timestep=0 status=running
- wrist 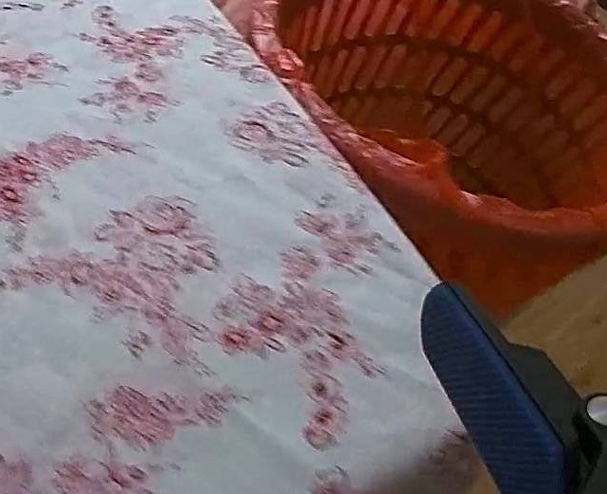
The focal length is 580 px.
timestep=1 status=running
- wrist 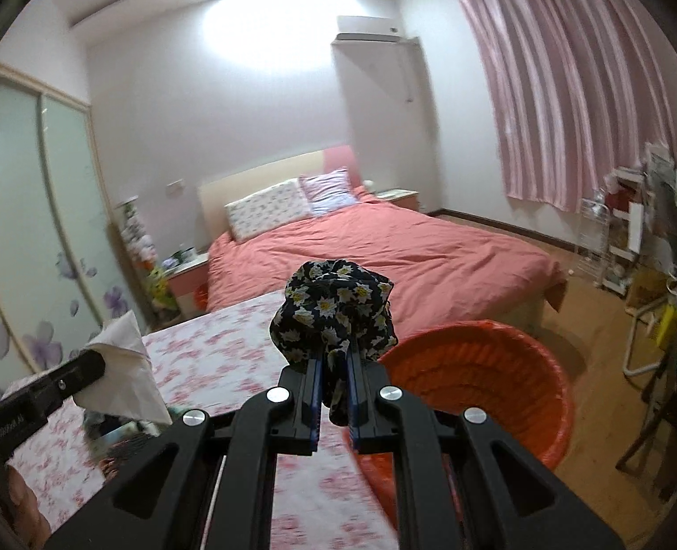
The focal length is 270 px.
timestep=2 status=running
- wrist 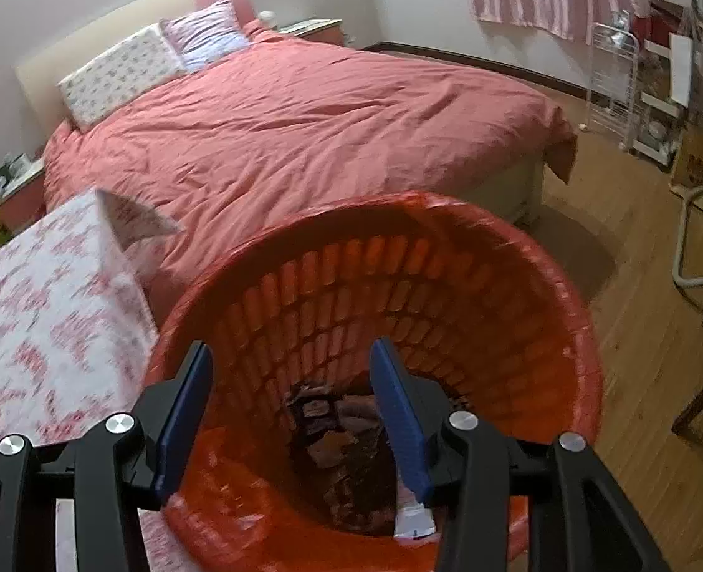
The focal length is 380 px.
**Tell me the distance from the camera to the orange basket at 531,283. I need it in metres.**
0.228

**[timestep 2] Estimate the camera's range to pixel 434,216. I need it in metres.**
0.277

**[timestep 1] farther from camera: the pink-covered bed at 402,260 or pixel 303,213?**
pixel 303,213

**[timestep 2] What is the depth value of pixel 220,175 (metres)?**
0.890

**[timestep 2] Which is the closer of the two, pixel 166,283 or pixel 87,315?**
pixel 87,315

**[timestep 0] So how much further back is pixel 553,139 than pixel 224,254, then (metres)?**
0.243

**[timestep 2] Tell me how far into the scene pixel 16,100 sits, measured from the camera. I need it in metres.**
1.379

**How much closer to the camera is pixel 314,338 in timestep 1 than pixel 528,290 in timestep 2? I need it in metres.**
0.120

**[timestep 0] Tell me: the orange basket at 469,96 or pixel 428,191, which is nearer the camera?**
pixel 428,191

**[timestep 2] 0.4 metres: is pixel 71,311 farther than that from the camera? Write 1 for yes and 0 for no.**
0

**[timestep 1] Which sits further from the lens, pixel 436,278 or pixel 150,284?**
pixel 150,284

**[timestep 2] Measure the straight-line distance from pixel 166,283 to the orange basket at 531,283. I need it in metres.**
0.606

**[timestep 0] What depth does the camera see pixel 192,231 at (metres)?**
0.198

